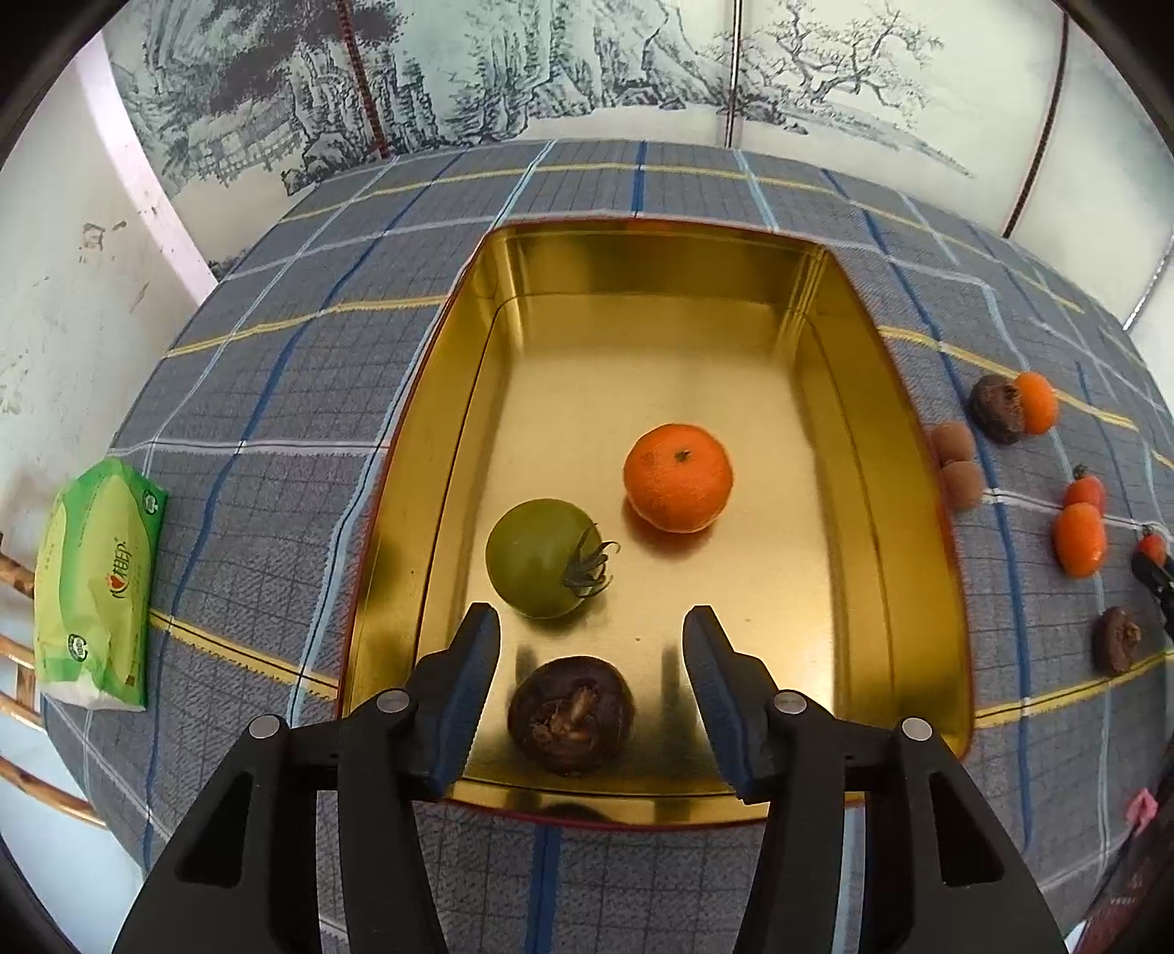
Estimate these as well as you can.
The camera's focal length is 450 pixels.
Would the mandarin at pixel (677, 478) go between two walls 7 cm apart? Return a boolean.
True
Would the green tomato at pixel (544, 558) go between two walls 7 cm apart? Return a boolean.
True
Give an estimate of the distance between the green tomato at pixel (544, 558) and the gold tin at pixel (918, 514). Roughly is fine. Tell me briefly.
13 cm or so.
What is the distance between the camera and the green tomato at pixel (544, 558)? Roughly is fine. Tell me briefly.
13 cm.
